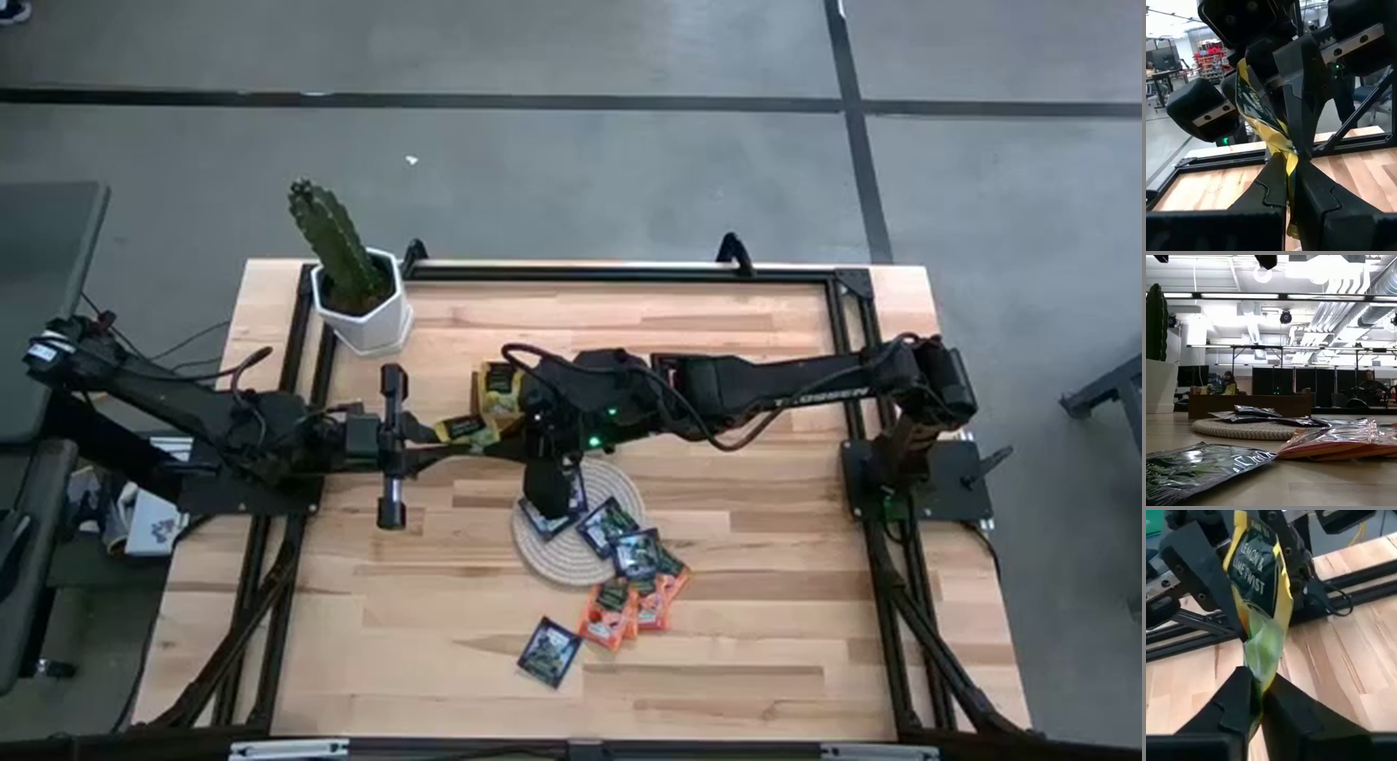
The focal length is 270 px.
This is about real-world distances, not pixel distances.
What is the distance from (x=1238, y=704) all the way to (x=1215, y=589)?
0.08 meters

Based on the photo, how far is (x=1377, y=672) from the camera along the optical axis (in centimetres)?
43.6

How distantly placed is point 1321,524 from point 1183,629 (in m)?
0.44

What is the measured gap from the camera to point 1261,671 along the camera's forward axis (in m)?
0.09

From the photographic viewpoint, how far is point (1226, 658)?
513mm

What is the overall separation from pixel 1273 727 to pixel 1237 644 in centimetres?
45.5

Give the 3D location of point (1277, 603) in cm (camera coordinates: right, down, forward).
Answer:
(0.1, -1.0, 8.5)

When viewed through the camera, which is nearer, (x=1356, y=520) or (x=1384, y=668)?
(x=1356, y=520)

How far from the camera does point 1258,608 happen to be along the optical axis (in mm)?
94

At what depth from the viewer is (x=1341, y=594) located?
532mm

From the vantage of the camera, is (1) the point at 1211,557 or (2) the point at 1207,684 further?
(2) the point at 1207,684

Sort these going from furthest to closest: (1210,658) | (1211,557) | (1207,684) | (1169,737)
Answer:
(1210,658) → (1207,684) → (1211,557) → (1169,737)

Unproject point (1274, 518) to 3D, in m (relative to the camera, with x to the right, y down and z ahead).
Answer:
(0.001, -0.065, 0.152)

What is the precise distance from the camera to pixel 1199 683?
48.7 centimetres

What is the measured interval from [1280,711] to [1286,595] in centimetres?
3.3

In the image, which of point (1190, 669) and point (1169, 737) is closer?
point (1169, 737)

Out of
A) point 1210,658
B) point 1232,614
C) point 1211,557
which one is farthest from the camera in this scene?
point 1210,658

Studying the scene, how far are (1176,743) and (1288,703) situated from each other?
0.04 m

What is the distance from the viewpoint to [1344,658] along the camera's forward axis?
1.524 feet

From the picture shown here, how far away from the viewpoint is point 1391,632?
480 millimetres

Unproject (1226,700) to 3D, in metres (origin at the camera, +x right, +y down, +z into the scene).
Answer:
(-0.012, 0.018, 0.074)

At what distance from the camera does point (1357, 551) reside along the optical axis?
637 millimetres

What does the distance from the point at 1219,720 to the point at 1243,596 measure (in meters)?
0.05
